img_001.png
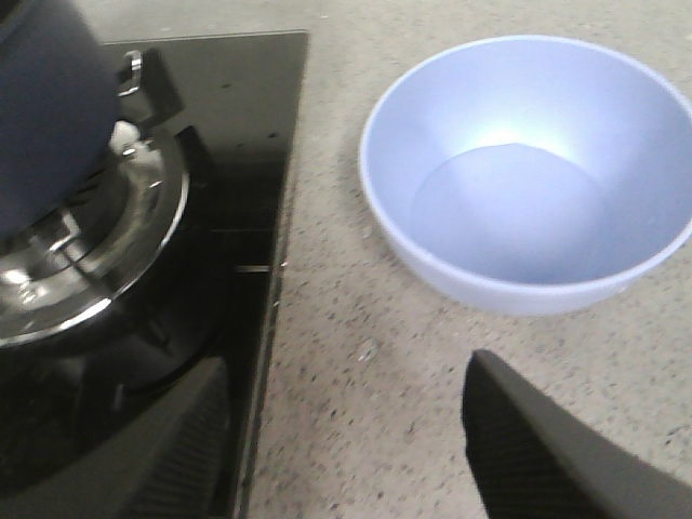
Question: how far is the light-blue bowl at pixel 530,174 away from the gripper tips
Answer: The gap from the gripper tips to the light-blue bowl at pixel 530,174 is around 22.6 centimeters.

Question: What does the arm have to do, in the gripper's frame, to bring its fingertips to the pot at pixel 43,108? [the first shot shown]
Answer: Reaching the pot at pixel 43,108 means the fingers travel 12.8 centimeters left, 4.7 centimeters up and 13.5 centimeters forward.

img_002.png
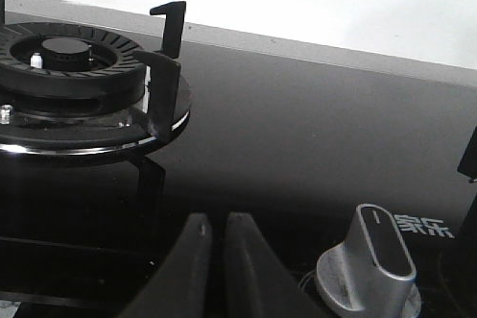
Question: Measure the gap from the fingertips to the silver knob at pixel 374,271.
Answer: The straight-line distance between the gripper tips and the silver knob at pixel 374,271 is 8.0 centimeters.

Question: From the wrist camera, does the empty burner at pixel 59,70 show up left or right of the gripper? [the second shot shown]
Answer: In the photo, the empty burner at pixel 59,70 is found to the left of the gripper.

